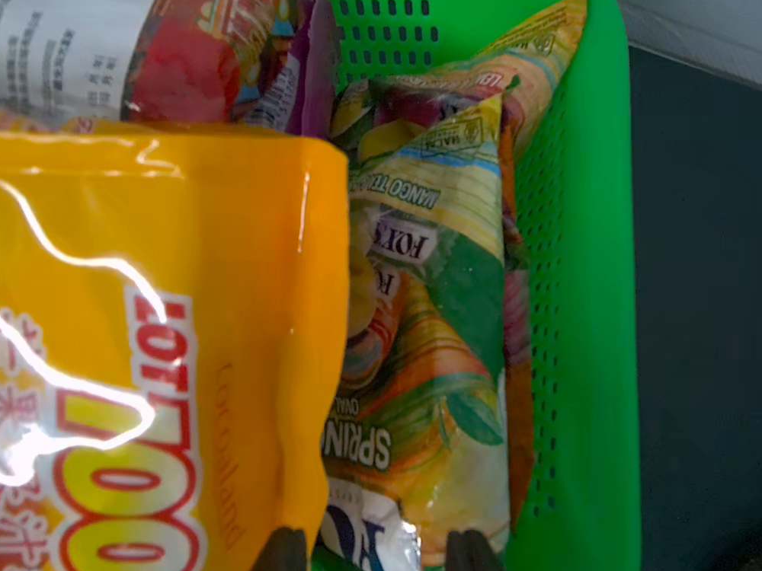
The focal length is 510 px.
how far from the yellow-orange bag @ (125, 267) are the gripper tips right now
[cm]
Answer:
6.7 cm, roughly.
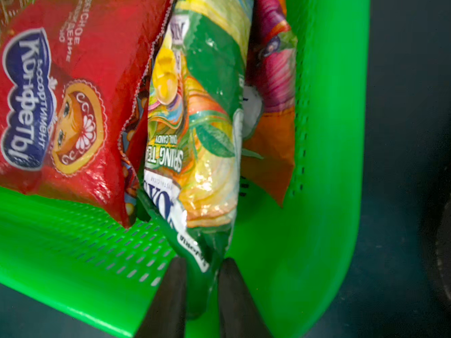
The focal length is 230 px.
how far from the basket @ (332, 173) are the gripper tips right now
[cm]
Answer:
7.0 cm, roughly.
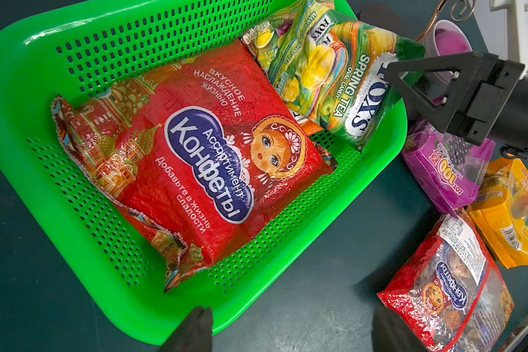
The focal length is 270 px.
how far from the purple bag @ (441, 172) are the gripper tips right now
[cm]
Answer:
39.8 cm, roughly.
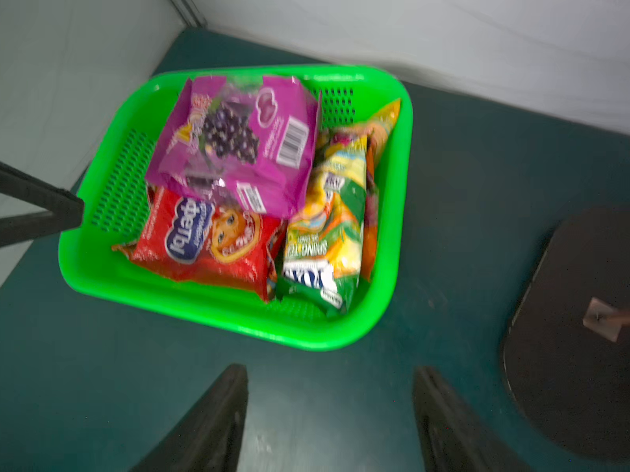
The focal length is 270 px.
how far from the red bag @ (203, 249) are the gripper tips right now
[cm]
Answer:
26.1 cm, roughly.
